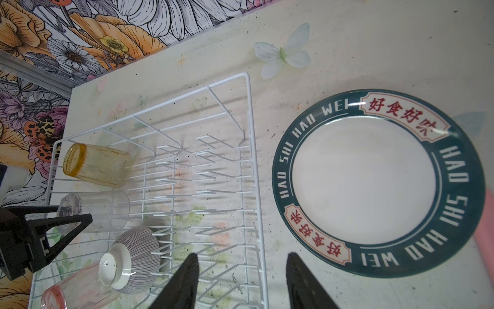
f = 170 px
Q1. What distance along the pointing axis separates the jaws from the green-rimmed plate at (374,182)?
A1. 11.9 cm

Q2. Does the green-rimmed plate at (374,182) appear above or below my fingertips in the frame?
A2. Above

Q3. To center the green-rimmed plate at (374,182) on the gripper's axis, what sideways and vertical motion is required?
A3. Right by 16.6 cm; down by 2.8 cm

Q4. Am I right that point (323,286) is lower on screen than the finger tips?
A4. Yes

